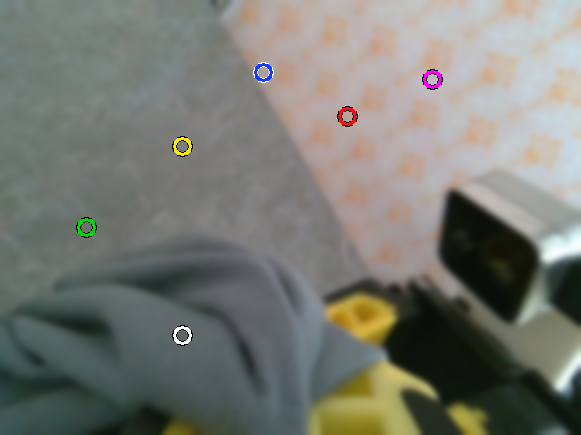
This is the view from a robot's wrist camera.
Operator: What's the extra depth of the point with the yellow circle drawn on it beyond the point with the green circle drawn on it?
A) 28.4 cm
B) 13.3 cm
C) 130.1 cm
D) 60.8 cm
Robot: B)
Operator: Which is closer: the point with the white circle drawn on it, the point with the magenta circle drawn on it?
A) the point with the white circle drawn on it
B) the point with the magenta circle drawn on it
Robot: A)
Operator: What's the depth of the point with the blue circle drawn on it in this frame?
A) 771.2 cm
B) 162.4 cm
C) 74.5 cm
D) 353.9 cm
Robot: C)
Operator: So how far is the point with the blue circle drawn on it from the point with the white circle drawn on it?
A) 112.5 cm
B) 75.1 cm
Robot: B)
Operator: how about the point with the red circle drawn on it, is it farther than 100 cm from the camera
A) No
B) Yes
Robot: A)
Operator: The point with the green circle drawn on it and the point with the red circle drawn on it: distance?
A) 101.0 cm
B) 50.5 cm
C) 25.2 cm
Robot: B)
